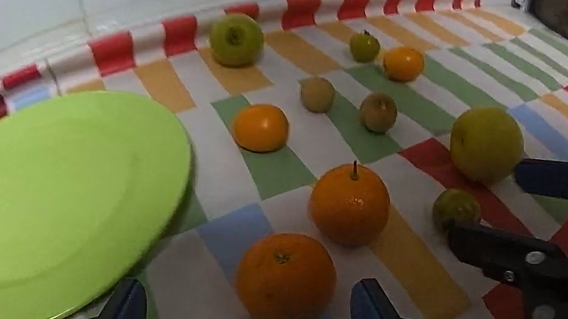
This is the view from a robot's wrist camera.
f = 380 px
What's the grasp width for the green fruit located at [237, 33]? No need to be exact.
roughly 5 cm
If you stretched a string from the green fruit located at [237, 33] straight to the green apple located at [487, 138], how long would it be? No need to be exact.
Straight line: 22 cm.
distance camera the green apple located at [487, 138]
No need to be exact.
The depth is 18 cm.
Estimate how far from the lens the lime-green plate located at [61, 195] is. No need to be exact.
Looks like 22 cm.
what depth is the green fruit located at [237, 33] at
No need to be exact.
31 cm from the camera.
